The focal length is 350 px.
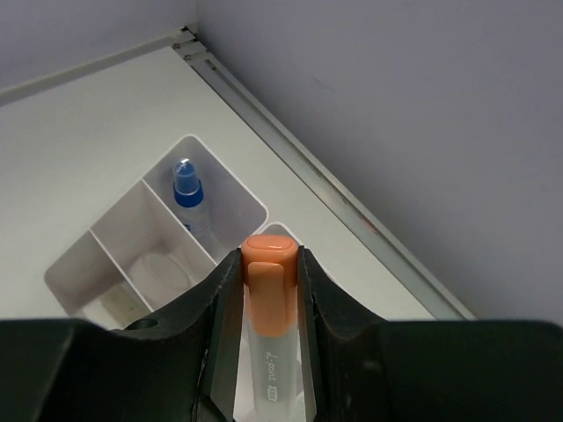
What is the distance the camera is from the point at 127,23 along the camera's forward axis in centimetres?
47.5

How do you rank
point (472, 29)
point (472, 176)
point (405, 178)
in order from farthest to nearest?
point (405, 178) → point (472, 176) → point (472, 29)

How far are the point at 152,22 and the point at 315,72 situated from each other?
267 millimetres

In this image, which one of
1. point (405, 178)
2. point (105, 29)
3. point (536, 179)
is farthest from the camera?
point (105, 29)

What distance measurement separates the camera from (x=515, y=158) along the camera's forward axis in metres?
0.290

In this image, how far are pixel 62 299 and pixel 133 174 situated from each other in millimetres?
166

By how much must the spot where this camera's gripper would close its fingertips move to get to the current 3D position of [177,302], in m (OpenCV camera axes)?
(-0.023, 0.004, -0.058)

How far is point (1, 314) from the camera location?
0.303 metres

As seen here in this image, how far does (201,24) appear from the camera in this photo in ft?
1.779

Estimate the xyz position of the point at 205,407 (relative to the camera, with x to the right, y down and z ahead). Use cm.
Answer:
(-1.7, 4.2, 7.4)

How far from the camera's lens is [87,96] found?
43.3 cm

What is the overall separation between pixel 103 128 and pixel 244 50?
0.220 metres

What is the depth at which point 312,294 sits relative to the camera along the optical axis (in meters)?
0.096

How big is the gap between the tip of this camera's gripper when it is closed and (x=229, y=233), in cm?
17.5

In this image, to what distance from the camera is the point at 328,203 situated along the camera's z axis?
0.434 m

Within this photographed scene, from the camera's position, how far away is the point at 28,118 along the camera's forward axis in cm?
40.2

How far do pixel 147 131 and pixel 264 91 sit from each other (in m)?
0.177

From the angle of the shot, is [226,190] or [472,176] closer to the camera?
[226,190]

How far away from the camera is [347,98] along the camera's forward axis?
15.52 inches

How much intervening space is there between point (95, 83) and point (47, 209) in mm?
187

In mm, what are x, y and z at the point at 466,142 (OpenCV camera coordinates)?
(168, -65, 316)

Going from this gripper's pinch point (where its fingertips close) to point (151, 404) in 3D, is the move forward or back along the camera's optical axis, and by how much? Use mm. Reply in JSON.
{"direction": "back", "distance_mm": 96}

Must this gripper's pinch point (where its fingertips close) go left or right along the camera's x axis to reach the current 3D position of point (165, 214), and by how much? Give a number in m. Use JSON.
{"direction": "left", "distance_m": 0.086}

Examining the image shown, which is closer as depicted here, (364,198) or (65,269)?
(65,269)

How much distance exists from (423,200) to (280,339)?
290 mm

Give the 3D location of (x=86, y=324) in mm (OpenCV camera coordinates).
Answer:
(-21, 12, 37)
